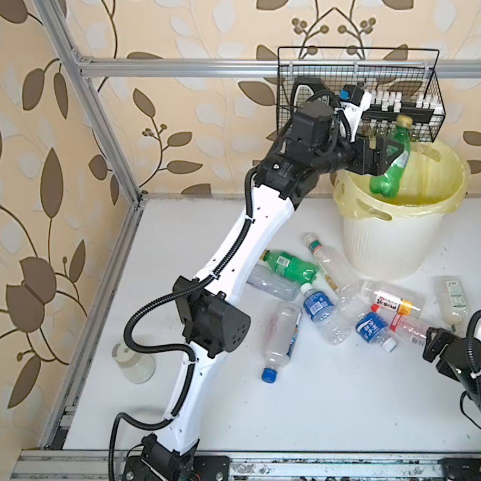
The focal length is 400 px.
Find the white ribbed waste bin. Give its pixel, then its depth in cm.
(393, 244), 91.6 cm
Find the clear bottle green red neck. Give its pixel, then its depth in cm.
(331, 266), 102.6 cm
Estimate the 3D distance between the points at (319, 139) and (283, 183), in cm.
9.8
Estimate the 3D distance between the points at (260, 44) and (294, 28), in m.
0.09
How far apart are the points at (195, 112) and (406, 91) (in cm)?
53.3
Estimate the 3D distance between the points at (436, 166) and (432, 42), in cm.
27.6
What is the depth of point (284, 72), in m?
0.92
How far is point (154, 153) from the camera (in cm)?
114.0
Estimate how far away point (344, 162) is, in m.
0.70
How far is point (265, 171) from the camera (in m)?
0.61
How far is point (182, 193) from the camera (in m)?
1.27
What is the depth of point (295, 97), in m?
0.83
